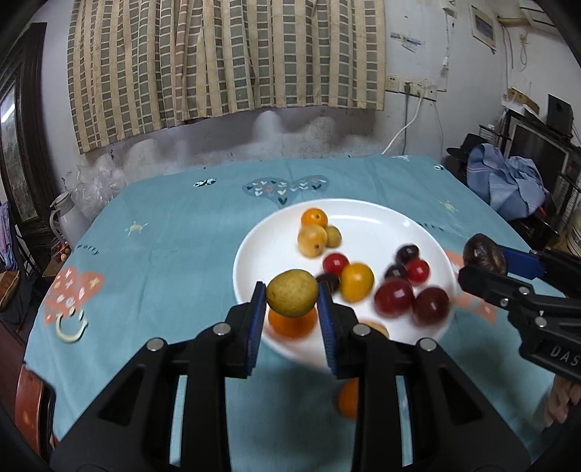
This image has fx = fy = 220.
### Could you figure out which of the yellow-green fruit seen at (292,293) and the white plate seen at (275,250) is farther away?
The white plate

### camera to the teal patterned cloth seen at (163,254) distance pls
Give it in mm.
289 millimeters

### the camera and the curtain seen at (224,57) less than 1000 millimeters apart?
Yes

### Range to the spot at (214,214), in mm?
361 millimeters

